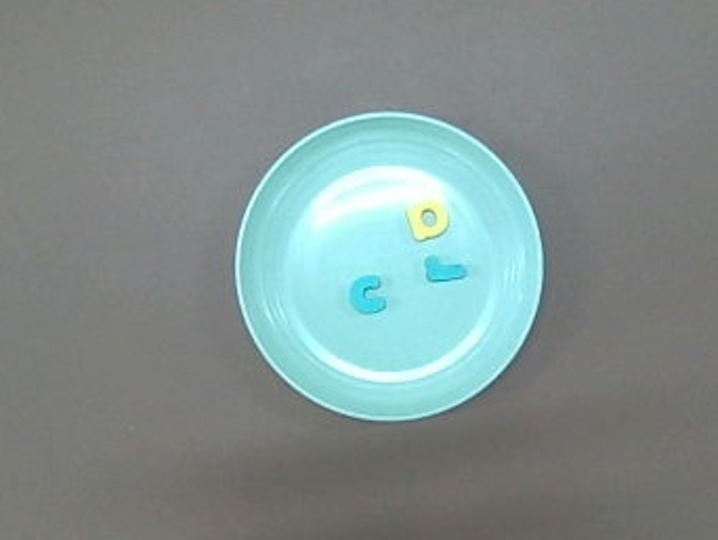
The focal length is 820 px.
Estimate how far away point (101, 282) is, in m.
0.556
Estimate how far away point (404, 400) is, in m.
0.545
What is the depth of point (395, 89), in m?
0.532
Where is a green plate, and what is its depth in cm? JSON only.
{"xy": [389, 240], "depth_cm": 54.0}
